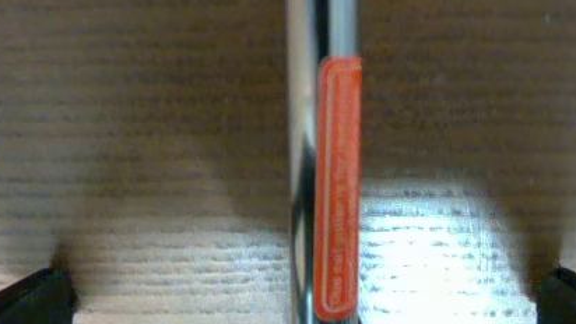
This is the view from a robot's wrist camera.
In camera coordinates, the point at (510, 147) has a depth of 8.4 cm.
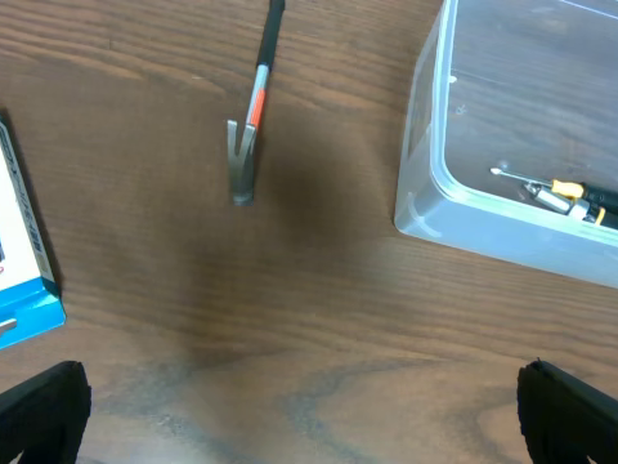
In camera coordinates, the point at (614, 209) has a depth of 31.8 cm.
